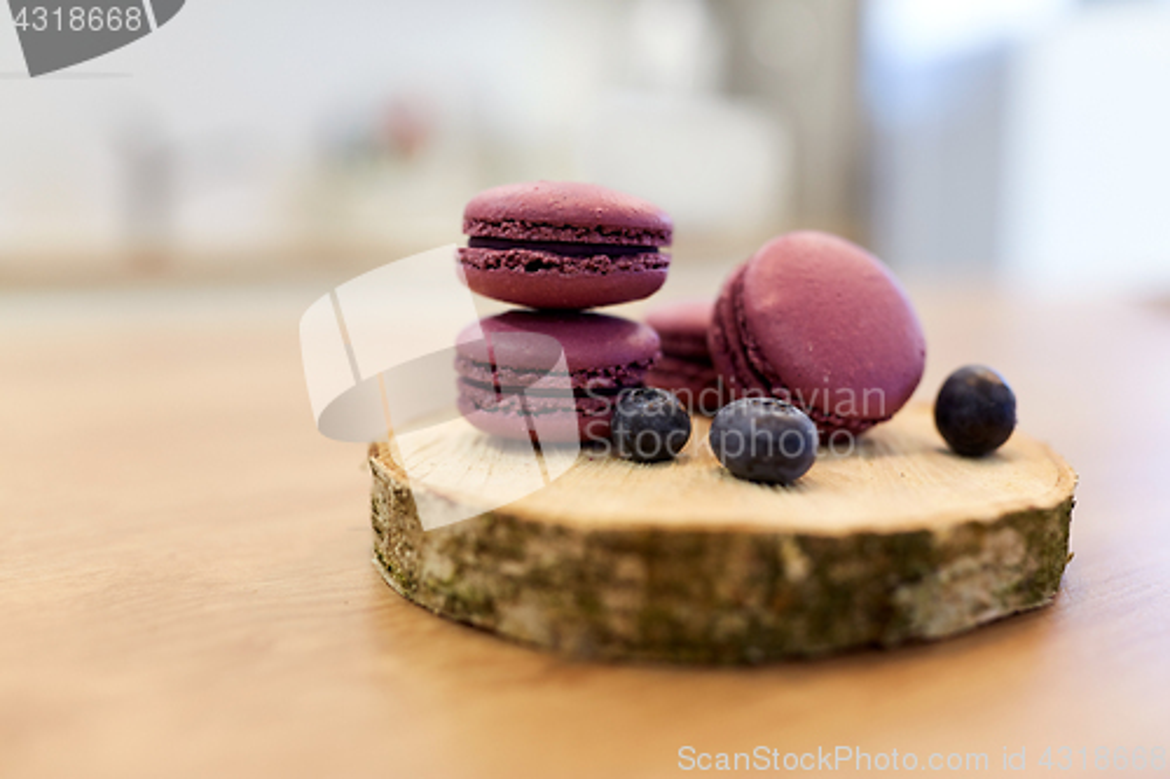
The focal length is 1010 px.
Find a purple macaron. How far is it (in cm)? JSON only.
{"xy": [565, 246], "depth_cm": 22.4}
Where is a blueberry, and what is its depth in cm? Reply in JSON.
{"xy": [764, 440], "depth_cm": 19.7}
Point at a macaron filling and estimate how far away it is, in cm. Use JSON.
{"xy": [565, 246], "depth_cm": 22.4}
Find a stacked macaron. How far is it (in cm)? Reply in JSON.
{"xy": [555, 286], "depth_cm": 22.4}
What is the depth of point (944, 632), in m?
0.18
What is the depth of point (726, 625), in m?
0.18
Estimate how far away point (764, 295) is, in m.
0.24
